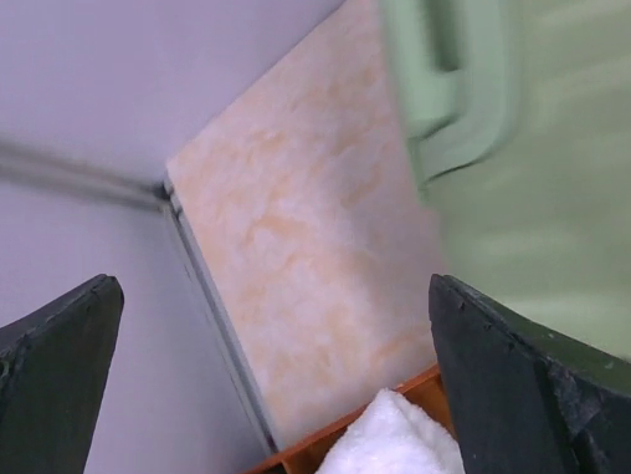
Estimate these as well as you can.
Prompt: Say whether the spot at x=150, y=326 sits closer to the lens than the handle near x=457, y=40 does.
A. Yes
B. No
Response: B

Prompt: Say whether the spot at x=180, y=358 sits closer to the lens than the spot at x=444, y=72 does.
A. No
B. Yes
Response: A

Prompt: Say whether the spot at x=358, y=283 sits closer to the lens than the spot at x=601, y=19 does.
A. Yes
B. No
Response: B

